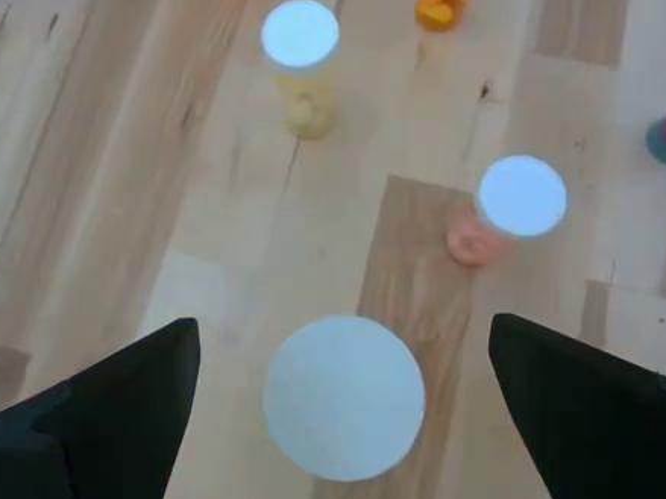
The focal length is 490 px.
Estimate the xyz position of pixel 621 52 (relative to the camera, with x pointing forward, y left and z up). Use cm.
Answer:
(23.6, -13.3, 9.1)

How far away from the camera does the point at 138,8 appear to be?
0.240 meters

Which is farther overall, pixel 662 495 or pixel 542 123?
pixel 542 123

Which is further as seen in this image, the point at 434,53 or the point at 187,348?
the point at 434,53

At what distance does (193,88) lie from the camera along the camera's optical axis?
0.231 m

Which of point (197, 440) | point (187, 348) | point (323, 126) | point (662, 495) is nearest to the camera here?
point (662, 495)

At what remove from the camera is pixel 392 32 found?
0.238 meters

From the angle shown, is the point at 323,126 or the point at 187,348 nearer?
the point at 187,348

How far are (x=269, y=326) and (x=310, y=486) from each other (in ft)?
0.215

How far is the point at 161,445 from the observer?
3.28 inches

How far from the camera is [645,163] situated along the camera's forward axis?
0.225 m

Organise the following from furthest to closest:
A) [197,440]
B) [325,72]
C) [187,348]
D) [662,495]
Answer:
[197,440]
[325,72]
[187,348]
[662,495]

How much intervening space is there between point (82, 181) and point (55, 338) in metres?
0.073

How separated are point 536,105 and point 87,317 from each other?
0.731 ft

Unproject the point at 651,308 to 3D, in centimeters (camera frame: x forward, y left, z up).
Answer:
(21.2, -13.1, -2.5)

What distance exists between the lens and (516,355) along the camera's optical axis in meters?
0.097

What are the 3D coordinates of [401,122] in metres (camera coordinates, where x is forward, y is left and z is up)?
(0.228, -0.031, 0.058)

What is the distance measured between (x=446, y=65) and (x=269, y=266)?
0.411ft

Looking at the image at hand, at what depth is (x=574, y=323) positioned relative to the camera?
0.210 metres

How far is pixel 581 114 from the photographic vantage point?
0.753ft

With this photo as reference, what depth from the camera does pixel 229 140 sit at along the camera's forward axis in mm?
226

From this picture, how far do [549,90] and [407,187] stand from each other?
81 mm

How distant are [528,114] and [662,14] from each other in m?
0.082
